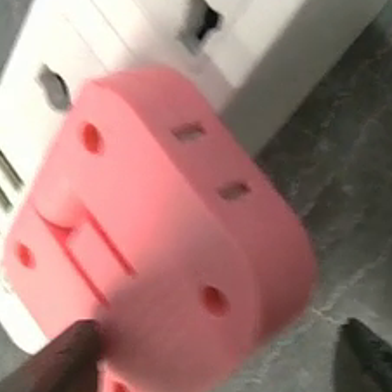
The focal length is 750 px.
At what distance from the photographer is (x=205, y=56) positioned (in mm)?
131

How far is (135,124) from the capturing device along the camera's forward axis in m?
0.123

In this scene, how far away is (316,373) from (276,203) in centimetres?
6.8

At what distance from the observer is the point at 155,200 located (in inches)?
4.90

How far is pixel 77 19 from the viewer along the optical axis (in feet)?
0.493

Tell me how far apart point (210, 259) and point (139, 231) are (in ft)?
0.054

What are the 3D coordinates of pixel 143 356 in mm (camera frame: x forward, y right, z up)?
(138, -10, -30)

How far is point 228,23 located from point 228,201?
30 mm

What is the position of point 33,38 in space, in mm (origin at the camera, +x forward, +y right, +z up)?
(163, -34, 33)

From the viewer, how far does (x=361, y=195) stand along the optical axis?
152mm

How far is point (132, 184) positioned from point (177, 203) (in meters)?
0.011

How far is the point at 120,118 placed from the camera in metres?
0.125

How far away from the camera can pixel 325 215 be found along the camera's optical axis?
160 mm

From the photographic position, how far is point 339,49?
0.143 metres
